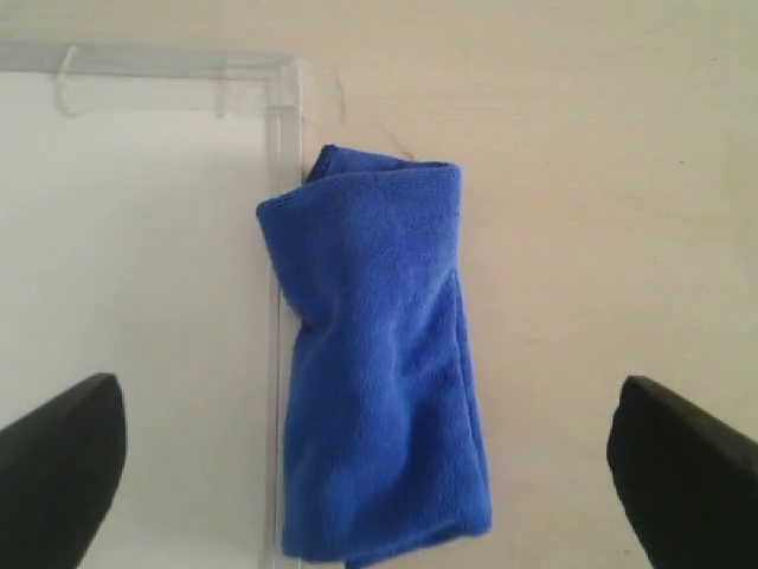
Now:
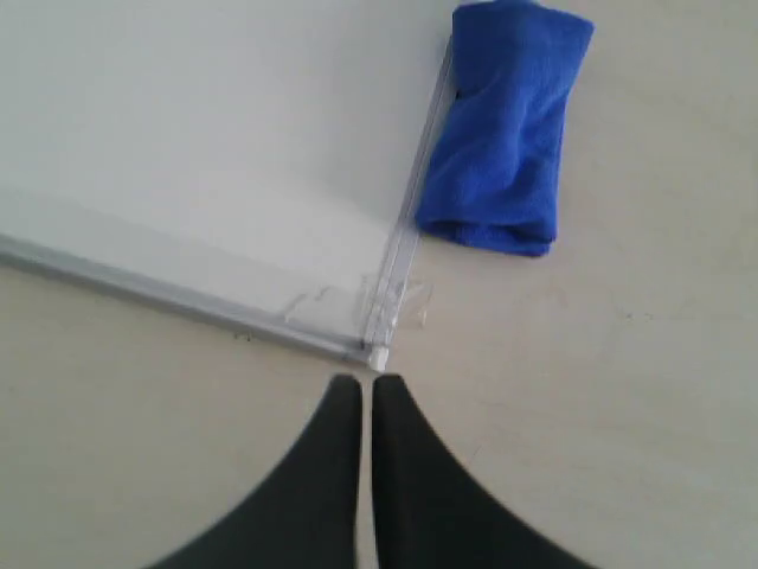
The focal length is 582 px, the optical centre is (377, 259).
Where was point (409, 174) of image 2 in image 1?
[264, 457]
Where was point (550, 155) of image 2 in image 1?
[452, 383]
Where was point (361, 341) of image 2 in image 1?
out of view
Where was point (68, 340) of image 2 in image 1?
out of view
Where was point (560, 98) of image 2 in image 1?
[442, 290]
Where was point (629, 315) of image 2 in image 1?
[628, 547]
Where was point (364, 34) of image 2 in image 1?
[146, 263]
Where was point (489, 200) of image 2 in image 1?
[378, 513]
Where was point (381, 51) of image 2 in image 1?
[179, 279]
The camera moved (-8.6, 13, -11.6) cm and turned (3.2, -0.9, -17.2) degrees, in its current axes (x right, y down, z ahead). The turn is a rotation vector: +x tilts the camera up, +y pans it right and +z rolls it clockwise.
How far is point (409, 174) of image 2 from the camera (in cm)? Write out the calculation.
Same point in image 1: (264, 457)
Lens distortion: small
With the camera's turn undone = (264, 457) rotated by (-3.2, 0.9, 17.2) degrees = (212, 451)
Shift in y = 451 - 174 = 277 px
Pixels from centre = 451 - 259 = 192 px
Depth = (focal length * move down - pixels from centre * move ahead) / shift = (582 * 13 - 192 * (-11.6)) / 277 = (7566 - (-2227.2)) / 277 = 9793.2 / 277 = 35.4 cm
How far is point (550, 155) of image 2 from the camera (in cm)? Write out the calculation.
Same point in image 1: (452, 383)
Lens distortion: small
With the camera's turn undone = (452, 383) rotated by (-3.2, 0.9, 17.2) degrees = (417, 436)
Shift in y = 436 - 155 = 281 px
Pixels from centre = 436 - 259 = 177 px
Depth = (focal length * move down - pixels from centre * move ahead) / shift = (582 * 13 - 177 * (-11.6)) / 281 = (7566 - (-2053.2)) / 281 = 9619.2 / 281 = 34.2 cm
